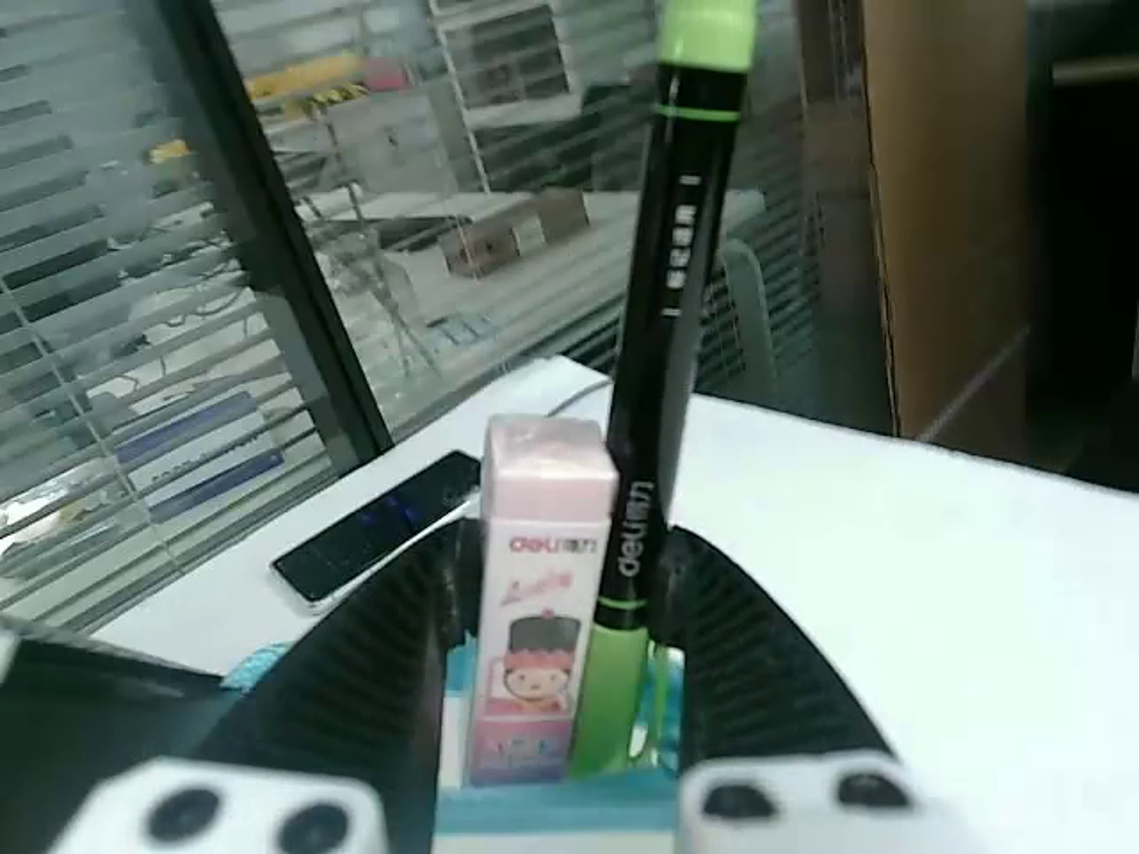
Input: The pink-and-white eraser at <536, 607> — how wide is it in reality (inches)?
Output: 0.7 inches
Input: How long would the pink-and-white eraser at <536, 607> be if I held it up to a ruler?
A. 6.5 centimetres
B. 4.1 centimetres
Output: A.
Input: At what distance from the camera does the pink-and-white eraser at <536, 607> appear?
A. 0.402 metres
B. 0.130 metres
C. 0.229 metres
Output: B.
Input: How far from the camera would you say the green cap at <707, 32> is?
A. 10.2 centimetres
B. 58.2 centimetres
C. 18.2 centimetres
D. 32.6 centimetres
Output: A.
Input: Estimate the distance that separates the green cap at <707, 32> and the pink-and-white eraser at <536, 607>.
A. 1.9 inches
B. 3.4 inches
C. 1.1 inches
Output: B.
